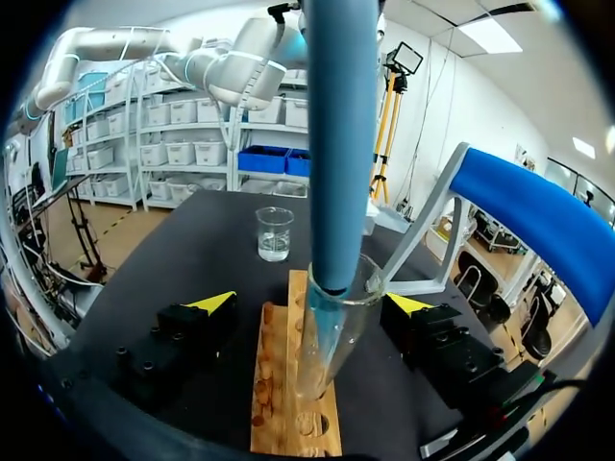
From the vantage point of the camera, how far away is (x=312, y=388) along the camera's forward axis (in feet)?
0.297

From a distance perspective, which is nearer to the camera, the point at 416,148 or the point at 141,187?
the point at 141,187

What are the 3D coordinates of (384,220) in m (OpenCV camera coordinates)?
(0.184, -0.010, 0.488)

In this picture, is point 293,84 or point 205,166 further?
point 205,166

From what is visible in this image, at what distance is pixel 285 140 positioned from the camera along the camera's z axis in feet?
6.826

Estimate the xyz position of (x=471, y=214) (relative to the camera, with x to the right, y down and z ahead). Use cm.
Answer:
(239.8, -14.8, 234.9)

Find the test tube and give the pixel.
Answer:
(321, 356)

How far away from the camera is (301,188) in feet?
6.908

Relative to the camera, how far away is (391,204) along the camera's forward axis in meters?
2.506

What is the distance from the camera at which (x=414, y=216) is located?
263.5 cm

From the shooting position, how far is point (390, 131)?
1.683m

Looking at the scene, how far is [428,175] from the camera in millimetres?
2347

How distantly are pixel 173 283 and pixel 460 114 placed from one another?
325.2 centimetres

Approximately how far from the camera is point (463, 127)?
200.6 centimetres

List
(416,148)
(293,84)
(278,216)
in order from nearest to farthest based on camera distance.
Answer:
1. (278,216)
2. (293,84)
3. (416,148)

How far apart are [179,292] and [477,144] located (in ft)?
11.610

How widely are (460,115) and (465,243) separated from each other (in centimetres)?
175.1

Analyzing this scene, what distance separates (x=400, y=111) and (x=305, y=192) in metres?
1.485
